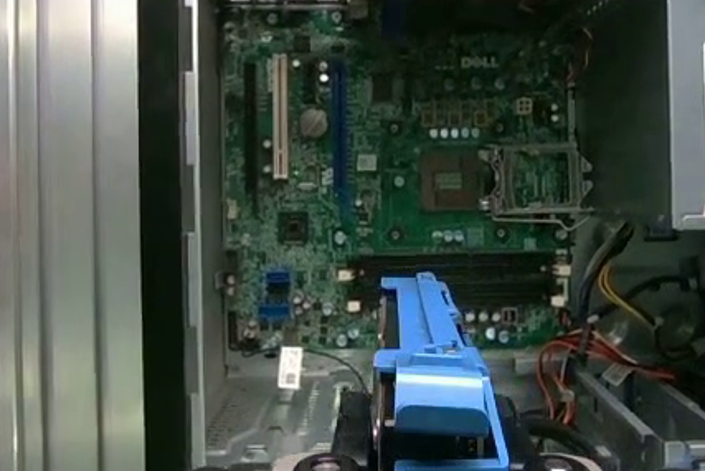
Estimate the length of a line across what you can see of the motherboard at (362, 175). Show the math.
Actual size ~ 24.7 cm
Opposite edges: (224, 178), (584, 171)
Apparent size = sqrt((584 - 224)**2 + (178 - 171)**2) = 360 px
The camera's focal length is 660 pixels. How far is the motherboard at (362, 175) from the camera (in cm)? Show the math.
Depth = focal length * actual size / apparent size = 660 * 24.7 / 360 = 45.3 cm
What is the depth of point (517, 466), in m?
0.12
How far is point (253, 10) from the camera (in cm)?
45.8
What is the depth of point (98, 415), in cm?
47.5
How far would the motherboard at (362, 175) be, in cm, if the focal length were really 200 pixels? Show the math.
Depth = focal length * actual size / apparent size = 200 * 24.7 / 360 = 13.7 cm
